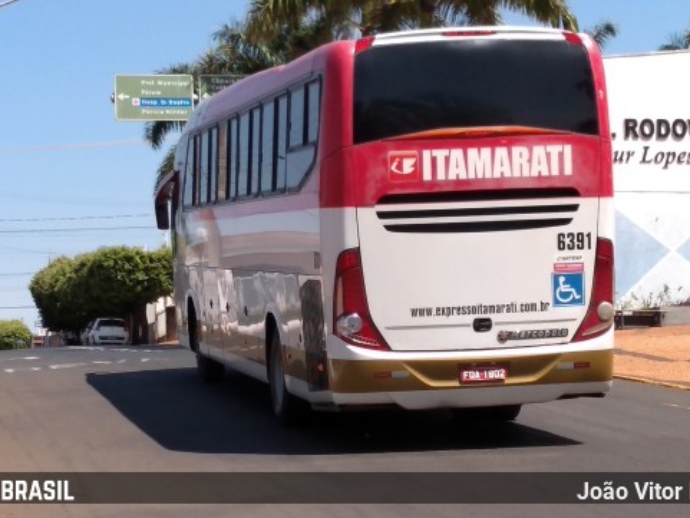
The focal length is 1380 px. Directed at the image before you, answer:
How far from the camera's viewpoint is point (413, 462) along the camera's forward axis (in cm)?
1219

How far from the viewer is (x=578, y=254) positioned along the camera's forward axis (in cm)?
1280

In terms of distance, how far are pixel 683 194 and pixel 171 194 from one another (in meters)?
18.5

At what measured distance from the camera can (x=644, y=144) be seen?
35925 millimetres

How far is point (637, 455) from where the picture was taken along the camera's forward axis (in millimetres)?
12309

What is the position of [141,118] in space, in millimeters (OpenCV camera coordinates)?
(-6011, -4149, 40474)

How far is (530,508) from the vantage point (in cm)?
972

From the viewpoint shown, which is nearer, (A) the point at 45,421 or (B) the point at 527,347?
(B) the point at 527,347

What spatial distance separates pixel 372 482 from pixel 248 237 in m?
5.50

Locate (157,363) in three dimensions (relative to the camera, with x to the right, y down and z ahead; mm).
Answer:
(-3456, 1926, 25229)

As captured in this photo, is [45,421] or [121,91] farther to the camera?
[121,91]

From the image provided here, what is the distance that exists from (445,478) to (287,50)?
2852 cm

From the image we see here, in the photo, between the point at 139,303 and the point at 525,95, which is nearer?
the point at 525,95

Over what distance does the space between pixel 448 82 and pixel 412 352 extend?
97.8 inches

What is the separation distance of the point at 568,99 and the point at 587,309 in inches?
77.0

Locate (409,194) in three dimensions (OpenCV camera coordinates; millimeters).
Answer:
(584, -585, 12468)

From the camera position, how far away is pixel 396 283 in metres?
12.6

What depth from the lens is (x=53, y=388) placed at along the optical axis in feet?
66.9

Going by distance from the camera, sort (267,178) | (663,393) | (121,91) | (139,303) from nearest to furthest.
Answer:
(267,178) < (663,393) < (121,91) < (139,303)

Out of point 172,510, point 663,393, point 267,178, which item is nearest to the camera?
point 172,510

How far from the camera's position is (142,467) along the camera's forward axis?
12.4m

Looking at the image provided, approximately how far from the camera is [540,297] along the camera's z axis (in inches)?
502

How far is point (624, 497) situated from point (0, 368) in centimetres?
1780
